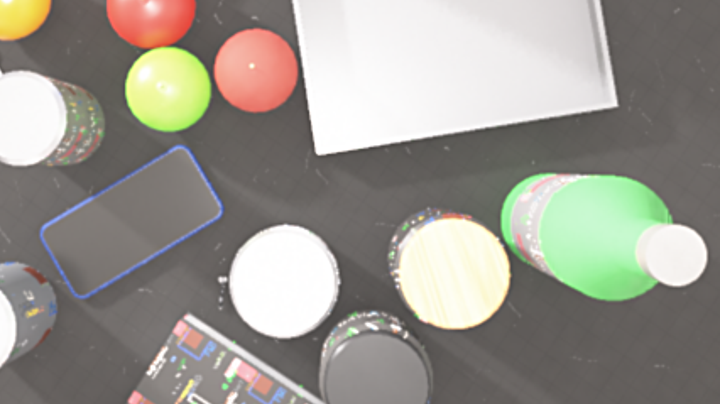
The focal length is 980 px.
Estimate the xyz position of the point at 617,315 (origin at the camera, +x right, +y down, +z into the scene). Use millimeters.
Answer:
(206, 90, 810)

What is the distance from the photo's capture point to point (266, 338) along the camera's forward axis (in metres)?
0.806

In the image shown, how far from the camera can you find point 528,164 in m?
0.805

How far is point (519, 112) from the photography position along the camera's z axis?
800 mm

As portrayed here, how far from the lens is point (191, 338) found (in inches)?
30.45

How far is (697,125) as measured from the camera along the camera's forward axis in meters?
0.806

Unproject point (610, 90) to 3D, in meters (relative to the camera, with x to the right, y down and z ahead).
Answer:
(0.197, -0.088, 0.781)

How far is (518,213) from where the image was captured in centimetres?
73.8

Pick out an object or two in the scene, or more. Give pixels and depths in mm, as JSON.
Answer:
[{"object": "can", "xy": [284, 281], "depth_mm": 769}, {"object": "jar", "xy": [448, 267], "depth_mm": 683}]

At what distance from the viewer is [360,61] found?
2.611 feet

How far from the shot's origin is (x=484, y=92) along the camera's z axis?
2.620 ft
